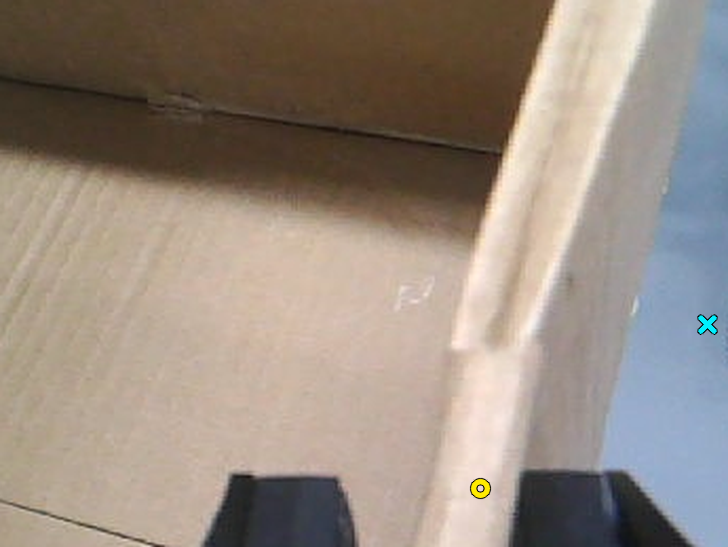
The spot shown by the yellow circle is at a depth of 0.097 m.
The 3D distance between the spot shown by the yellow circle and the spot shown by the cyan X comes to 1.005 m.
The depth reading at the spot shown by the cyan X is 1.040 m.
